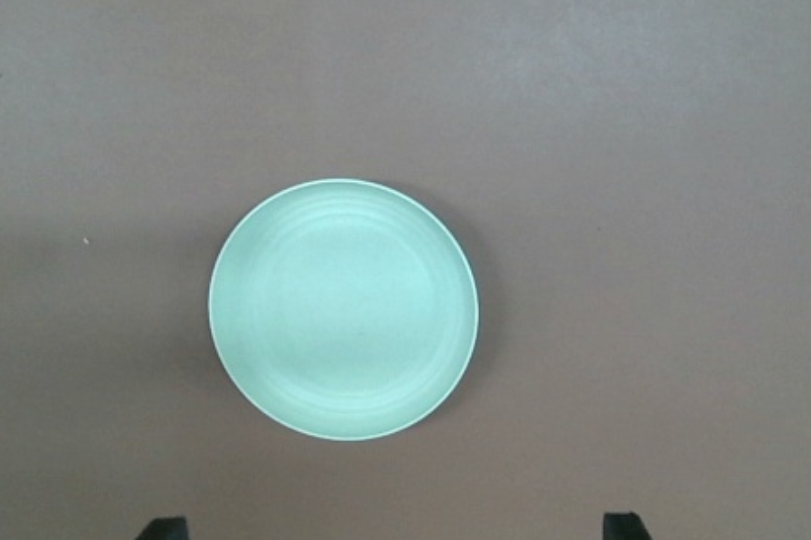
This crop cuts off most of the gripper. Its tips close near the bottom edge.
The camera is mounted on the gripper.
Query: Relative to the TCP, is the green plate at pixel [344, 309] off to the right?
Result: no
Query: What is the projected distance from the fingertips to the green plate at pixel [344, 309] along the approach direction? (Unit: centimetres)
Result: 43.9 centimetres
